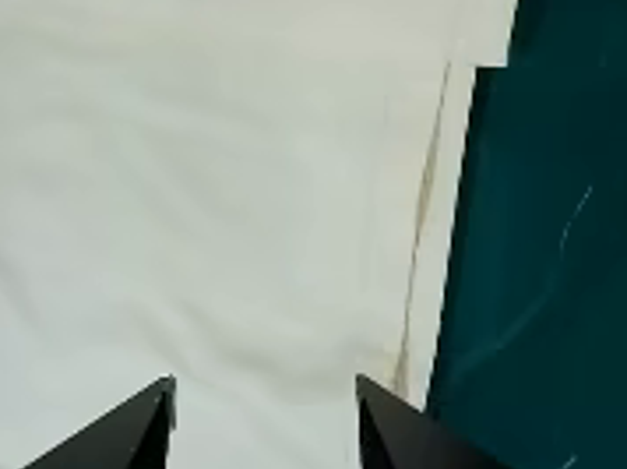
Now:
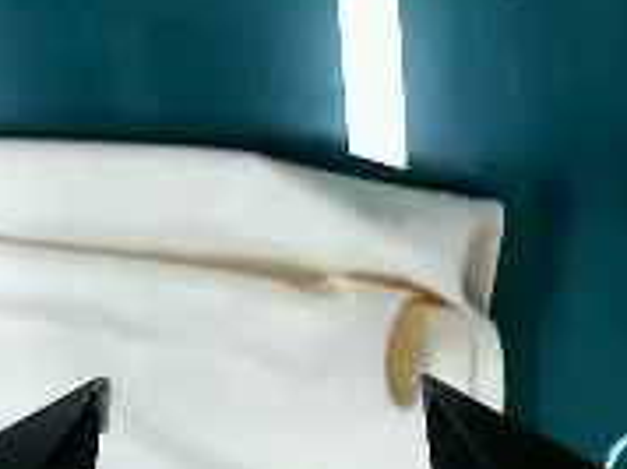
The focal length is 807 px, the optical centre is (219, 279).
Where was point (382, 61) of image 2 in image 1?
out of view
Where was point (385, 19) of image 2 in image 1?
out of view
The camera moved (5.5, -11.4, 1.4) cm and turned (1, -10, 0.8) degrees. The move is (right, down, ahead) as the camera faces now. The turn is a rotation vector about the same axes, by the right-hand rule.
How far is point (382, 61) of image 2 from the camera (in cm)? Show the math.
Same point in image 1: out of view, so can't triangulate
Depth ≈ 24.5 cm
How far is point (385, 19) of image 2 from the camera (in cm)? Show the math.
Same point in image 1: out of view, so can't triangulate
Depth ≈ 24.0 cm
